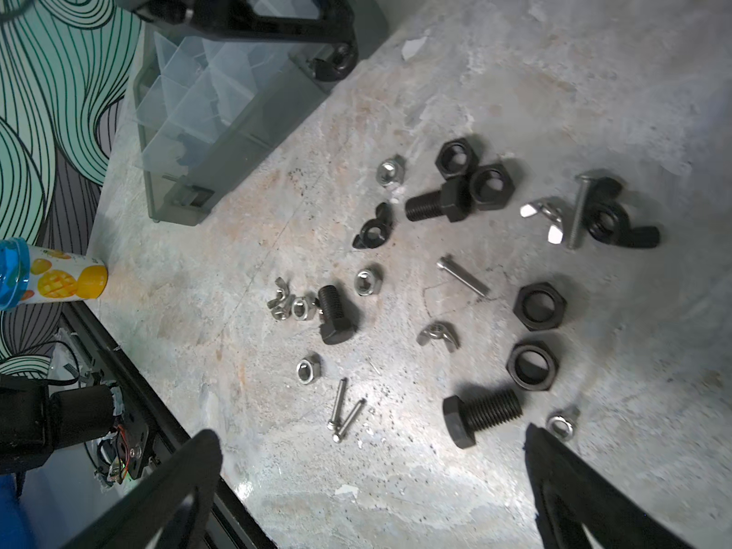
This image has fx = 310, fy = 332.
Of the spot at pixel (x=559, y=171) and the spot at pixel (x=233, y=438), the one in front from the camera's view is the spot at pixel (x=559, y=171).
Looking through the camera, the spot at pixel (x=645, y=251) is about 15.3 cm away.
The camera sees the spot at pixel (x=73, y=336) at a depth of 54.6 cm.
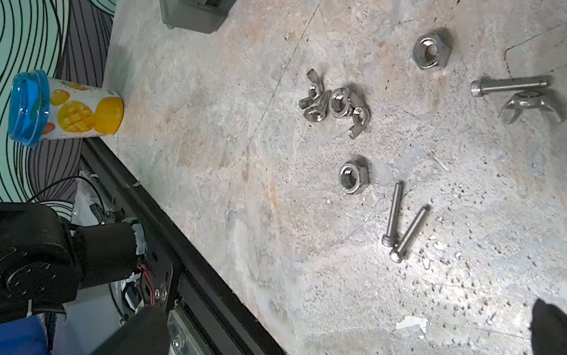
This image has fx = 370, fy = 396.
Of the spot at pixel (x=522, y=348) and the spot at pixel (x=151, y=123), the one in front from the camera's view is the spot at pixel (x=522, y=348).
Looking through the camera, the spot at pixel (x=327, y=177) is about 26.7 cm away.
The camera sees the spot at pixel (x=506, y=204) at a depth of 17.3 cm.
